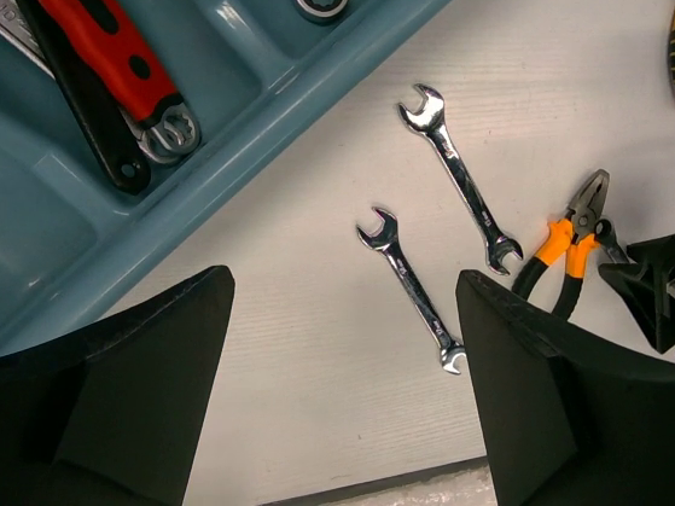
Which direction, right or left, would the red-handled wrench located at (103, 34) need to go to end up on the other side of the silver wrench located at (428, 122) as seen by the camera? Right.
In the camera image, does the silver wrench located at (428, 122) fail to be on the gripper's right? No.
